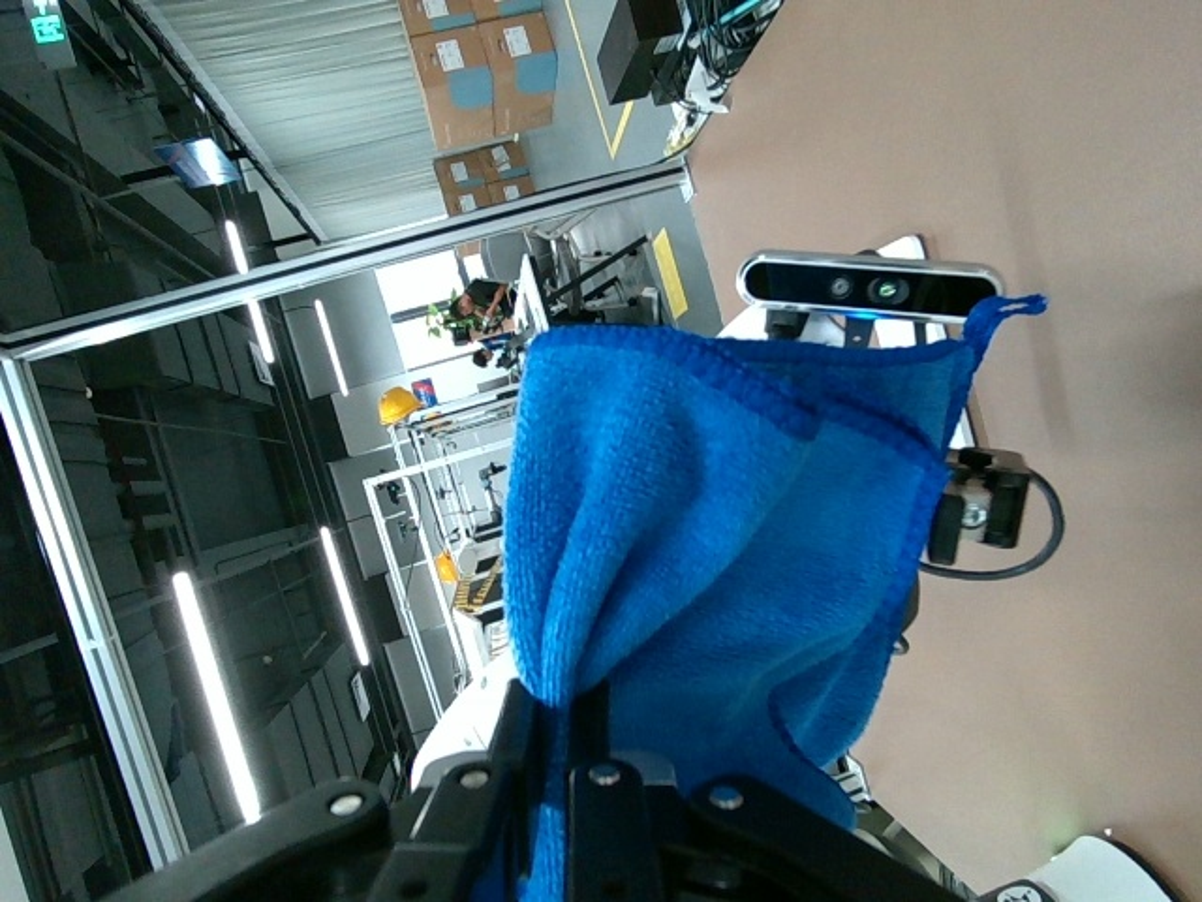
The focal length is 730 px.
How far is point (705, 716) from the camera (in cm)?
16.2
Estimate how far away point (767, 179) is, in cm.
100.8
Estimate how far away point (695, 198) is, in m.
1.294
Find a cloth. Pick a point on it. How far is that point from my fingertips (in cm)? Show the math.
Where the fingertips would meet: at (557, 718), depth ≈ 16.4 cm
Cloth: at (733, 545), depth ≈ 14.8 cm
Forward = object depth - fingertip depth = 14.8 - 16.4 = -1.6 cm
Right of the fingertips ≈ 3.7 cm
Down from the fingertips ≈ -4.1 cm
Total distance = sqrt(forward^2 + right^2 + down^2) = sqrt((-1.6)^2 + 3.7^2 + (-4.1)^2) = 5.7 cm
